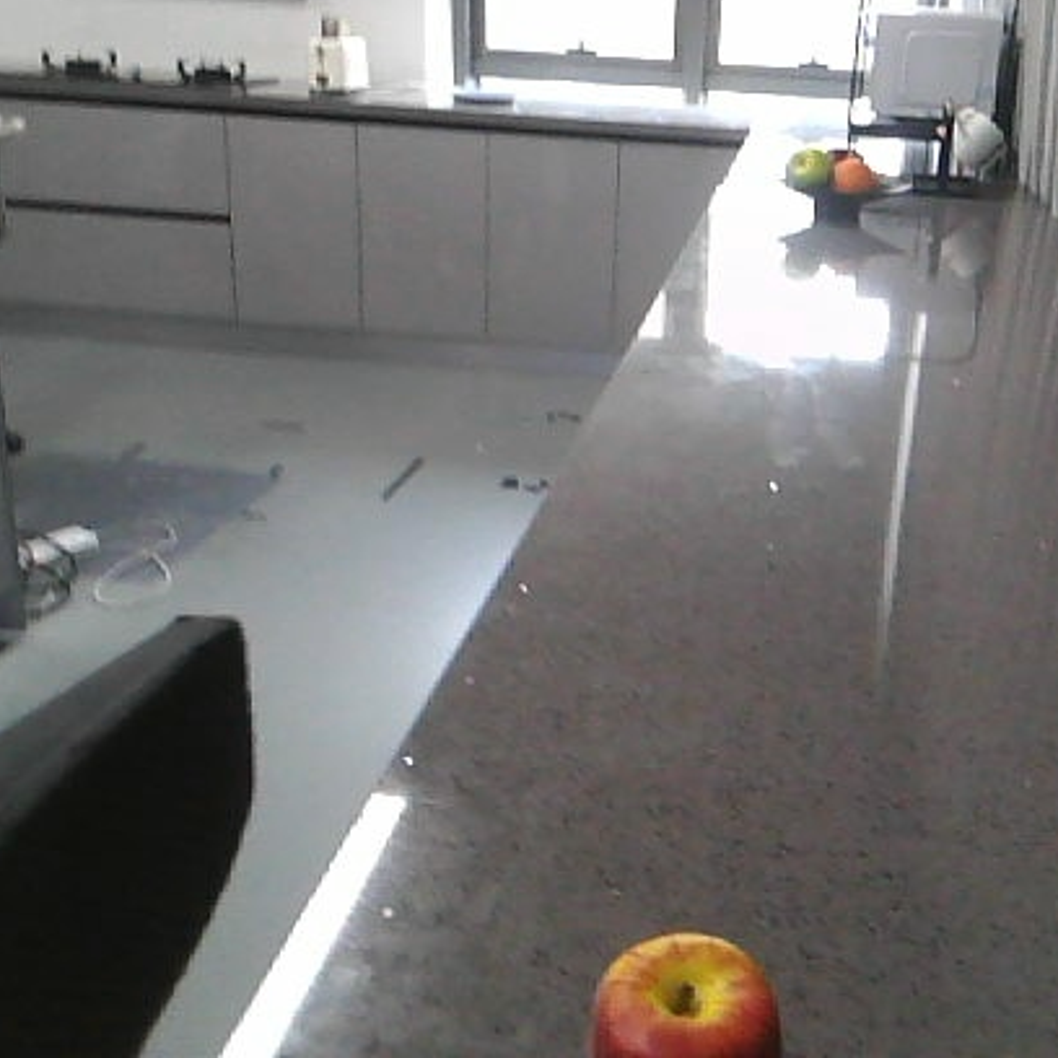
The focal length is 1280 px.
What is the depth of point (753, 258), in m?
1.945
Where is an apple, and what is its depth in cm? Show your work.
Location: (685, 994)
Edges: (597, 995), (774, 995)
Span in the image = 774 − 597 = 177 px
Real span ≈ 5.9 cm
Depth = focal length × real span ÷ span in the image = 1280 × 5.9 ÷ 177 = 42.7 cm
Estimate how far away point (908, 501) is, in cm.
104.1
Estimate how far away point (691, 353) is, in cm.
143.4
